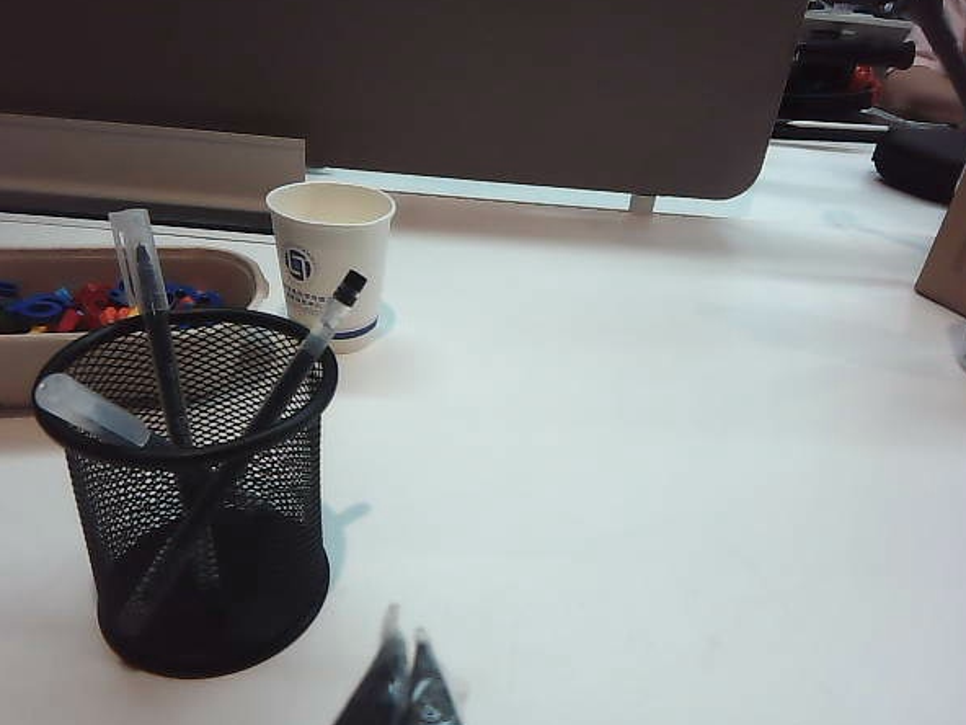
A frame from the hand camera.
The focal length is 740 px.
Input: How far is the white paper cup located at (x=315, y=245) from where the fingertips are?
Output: The white paper cup located at (x=315, y=245) is 0.332 metres away.
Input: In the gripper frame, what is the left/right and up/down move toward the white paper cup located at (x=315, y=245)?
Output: In gripper coordinates, pointing the fingers straight at the white paper cup located at (x=315, y=245) calls for a shift of 0.085 metres to the left and 0.073 metres down.
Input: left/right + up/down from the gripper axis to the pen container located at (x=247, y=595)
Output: The alignment correction needed for the pen container located at (x=247, y=595) in the tool frame is 0.070 metres to the left and 0.115 metres down.
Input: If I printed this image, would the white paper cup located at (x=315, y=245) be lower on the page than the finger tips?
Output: No.
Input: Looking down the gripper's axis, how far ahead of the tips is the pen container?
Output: That'd be 0.109 metres.
